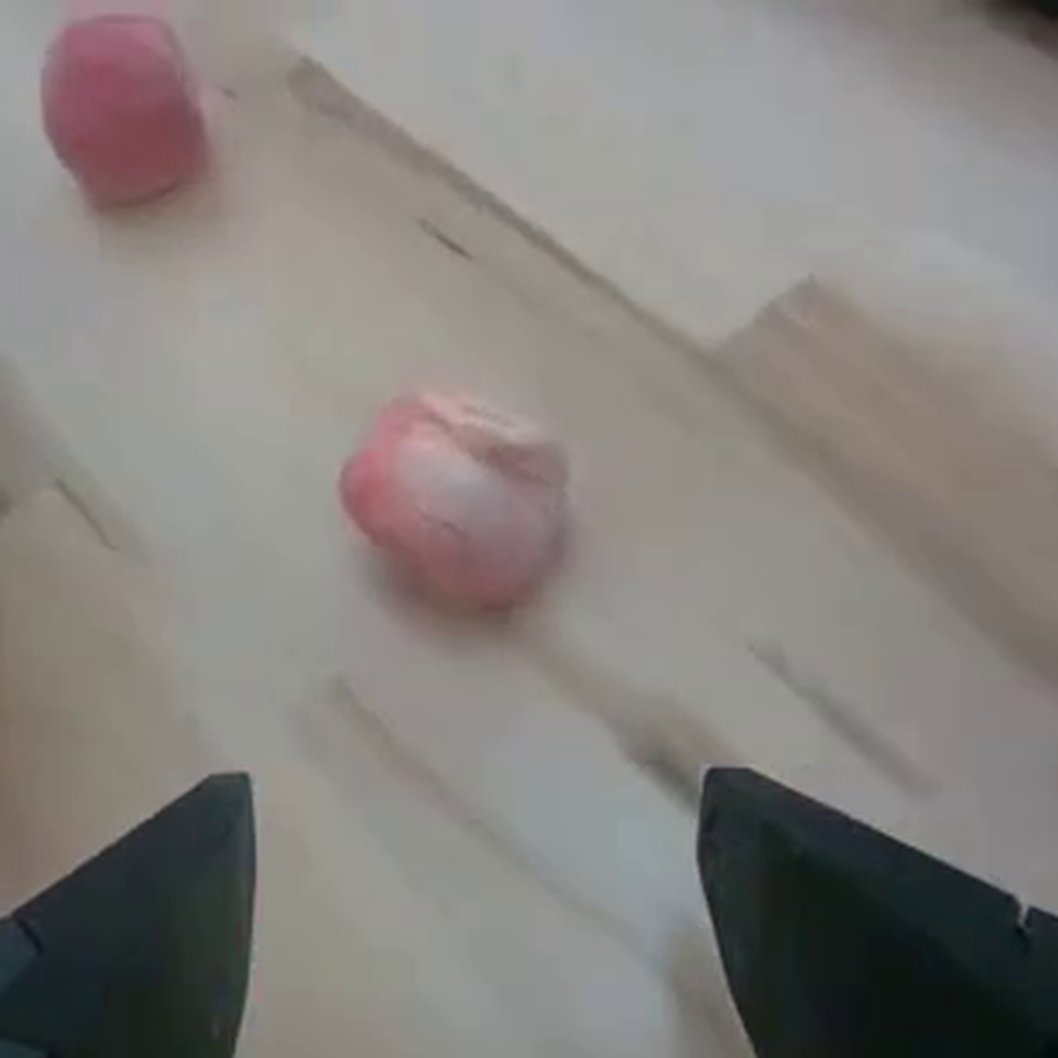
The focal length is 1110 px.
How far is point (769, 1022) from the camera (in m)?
0.09
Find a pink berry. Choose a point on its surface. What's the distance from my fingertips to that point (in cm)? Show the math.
Where the fingertips would meet: pixel (482, 807), depth ≈ 10.9 cm
Pink berry: pixel (459, 465), depth ≈ 14.6 cm
Forward = object depth − fingertip depth = 14.6 − 10.9 = 3.7 cm
Right of the fingertips ≈ 0.1 cm
Down from the fingertips ≈ -3.9 cm
Straight-line distance = √(forward² + right² + down²) = √(3.7² + 0.1² + (-3.9)²) = 5.4 cm
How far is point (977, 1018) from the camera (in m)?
0.07
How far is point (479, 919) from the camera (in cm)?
14.0
